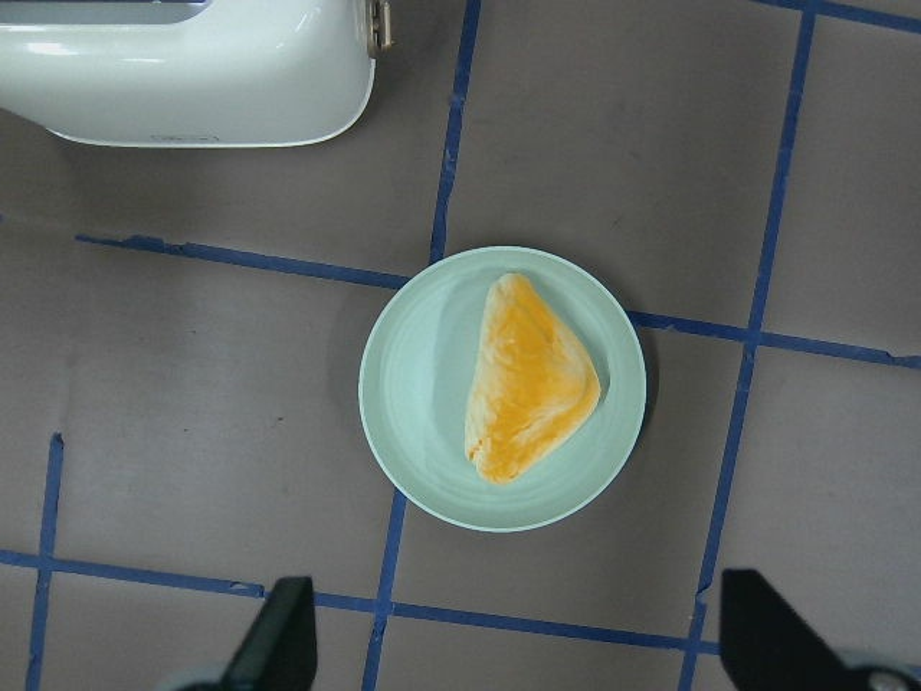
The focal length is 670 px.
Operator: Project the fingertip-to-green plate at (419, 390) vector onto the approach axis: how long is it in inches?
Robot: 12.5 inches
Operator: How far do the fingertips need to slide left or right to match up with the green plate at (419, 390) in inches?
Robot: left: 1.7 inches
